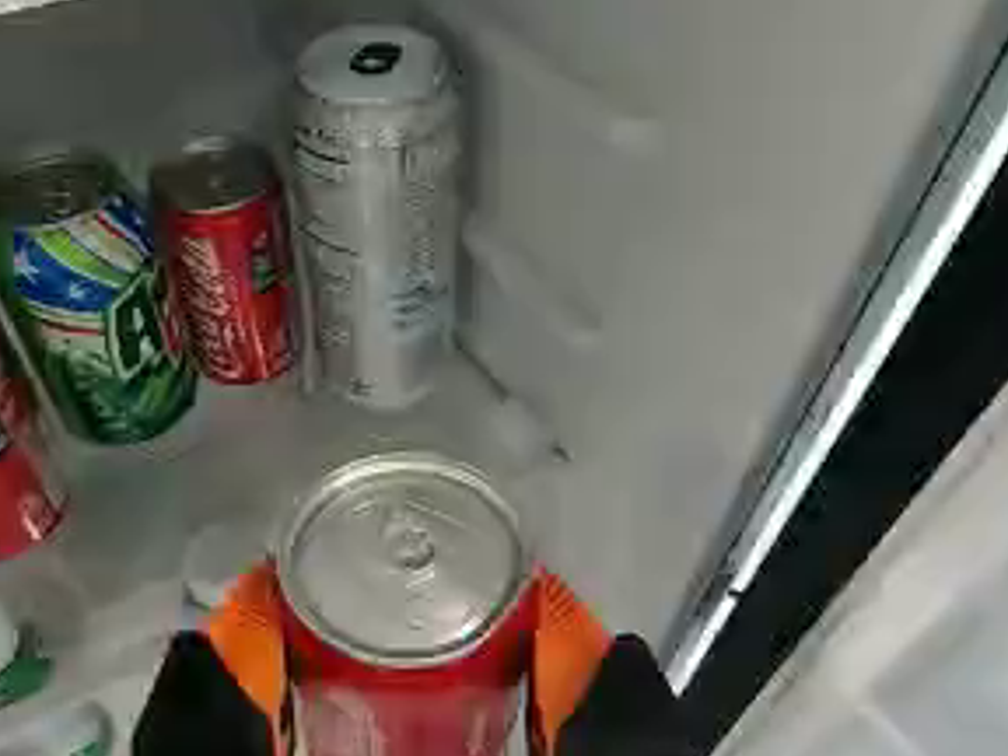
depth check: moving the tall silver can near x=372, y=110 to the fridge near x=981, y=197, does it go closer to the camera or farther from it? Closer.
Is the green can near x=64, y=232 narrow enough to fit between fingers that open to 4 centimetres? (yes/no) No.
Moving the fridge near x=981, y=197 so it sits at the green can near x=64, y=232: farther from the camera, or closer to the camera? Farther.
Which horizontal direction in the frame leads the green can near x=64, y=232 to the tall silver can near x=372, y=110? Right.
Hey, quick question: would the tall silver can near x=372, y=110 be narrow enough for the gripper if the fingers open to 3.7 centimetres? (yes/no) No.
